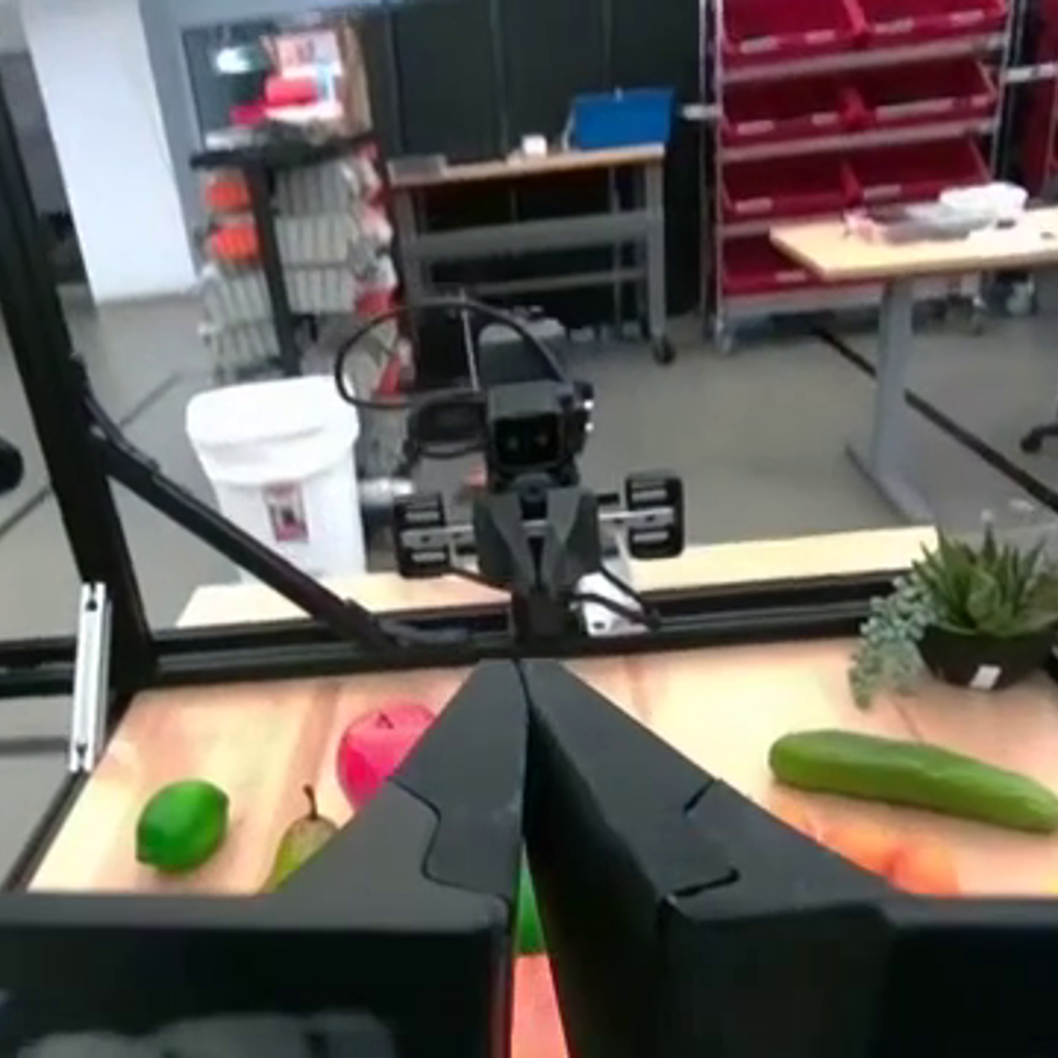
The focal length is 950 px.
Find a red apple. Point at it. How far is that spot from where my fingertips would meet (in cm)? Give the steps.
Where the fingertips would meet: pixel (513, 695), depth ≈ 10.9 cm
Red apple: pixel (380, 736), depth ≈ 60.7 cm
Forward = object depth − fingertip depth = 60.7 − 10.9 = 49.8 cm
Right of the fingertips ≈ -3.7 cm
Down from the fingertips ≈ 11.1 cm
Distance = √(forward² + right² + down²) = √(49.8² + (-3.7)² + 11.1²) = 51.2 cm
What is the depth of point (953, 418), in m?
3.310
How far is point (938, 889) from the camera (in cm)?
47.7
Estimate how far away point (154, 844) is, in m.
0.598
